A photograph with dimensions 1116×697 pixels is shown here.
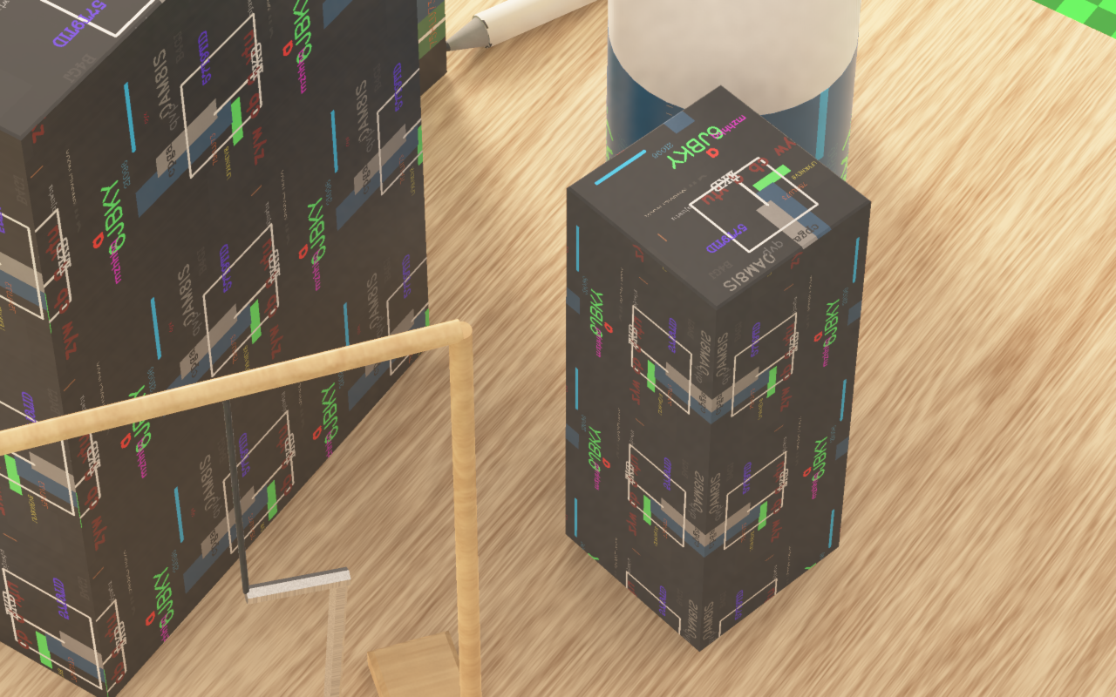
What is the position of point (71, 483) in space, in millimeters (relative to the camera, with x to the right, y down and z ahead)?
(-159, 44, 1252)

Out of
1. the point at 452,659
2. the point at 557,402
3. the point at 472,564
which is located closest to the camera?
the point at 472,564

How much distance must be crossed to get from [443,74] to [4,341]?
371 millimetres

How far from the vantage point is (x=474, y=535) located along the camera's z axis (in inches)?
46.35

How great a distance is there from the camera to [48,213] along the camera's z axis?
1.16 meters

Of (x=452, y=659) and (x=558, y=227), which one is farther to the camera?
(x=558, y=227)

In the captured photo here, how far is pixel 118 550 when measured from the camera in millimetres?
1300

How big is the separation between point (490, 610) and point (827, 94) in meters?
0.22

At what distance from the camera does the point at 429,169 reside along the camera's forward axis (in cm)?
151.3

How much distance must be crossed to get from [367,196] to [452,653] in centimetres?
16.4

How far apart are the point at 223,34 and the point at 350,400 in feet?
0.79

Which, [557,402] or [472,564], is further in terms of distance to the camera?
[557,402]

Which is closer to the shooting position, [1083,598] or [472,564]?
[472,564]

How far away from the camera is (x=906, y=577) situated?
4.543 ft

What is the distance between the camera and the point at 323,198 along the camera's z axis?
131.9 cm

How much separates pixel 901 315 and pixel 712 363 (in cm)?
23.9

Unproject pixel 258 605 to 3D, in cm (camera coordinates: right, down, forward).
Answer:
(-10.7, 9.2, 137.6)

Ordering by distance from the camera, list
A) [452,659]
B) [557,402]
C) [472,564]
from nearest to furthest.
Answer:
[472,564], [452,659], [557,402]

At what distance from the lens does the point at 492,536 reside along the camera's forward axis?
1396 mm

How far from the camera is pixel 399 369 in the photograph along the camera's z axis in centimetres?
144.0

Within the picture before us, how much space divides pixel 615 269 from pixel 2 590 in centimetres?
25.2

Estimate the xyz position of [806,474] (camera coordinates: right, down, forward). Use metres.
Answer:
(0.087, 0.044, 1.337)

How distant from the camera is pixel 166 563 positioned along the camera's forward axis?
133.8cm
